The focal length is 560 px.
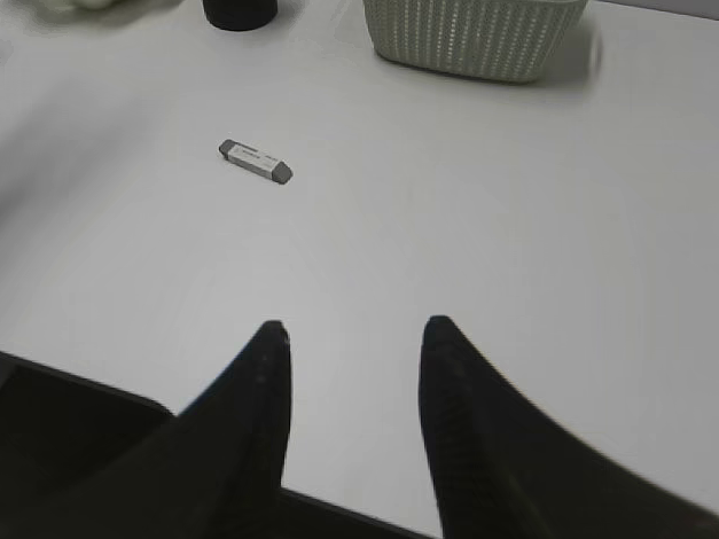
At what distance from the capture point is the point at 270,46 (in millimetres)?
550

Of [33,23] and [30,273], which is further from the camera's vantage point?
[33,23]

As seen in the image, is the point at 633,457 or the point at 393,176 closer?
the point at 633,457

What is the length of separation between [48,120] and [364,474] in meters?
0.40

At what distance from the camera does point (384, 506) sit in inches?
12.57

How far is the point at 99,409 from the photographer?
377 millimetres

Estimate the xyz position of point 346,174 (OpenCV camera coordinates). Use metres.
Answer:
(-0.010, -0.077, 0.457)

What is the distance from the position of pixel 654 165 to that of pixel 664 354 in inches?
6.86

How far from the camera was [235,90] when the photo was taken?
20.24 inches

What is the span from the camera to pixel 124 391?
35.9cm

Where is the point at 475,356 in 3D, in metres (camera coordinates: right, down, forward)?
(0.021, 0.015, 0.101)

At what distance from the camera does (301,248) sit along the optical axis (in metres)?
0.42

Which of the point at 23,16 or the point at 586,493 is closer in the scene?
the point at 586,493

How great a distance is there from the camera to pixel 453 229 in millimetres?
425

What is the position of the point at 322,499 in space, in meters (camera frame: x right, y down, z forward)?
(-0.020, 0.128, 0.321)

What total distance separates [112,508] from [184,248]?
1.221ft

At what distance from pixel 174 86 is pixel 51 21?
176mm

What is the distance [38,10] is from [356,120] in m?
0.37

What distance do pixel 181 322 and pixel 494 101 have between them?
13.06 inches

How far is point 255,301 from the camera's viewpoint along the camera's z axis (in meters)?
0.39

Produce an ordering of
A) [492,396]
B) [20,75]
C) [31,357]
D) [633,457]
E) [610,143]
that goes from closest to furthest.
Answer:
[492,396]
[633,457]
[31,357]
[610,143]
[20,75]

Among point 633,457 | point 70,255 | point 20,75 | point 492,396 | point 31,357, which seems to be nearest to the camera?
point 492,396

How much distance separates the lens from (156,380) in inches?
14.20
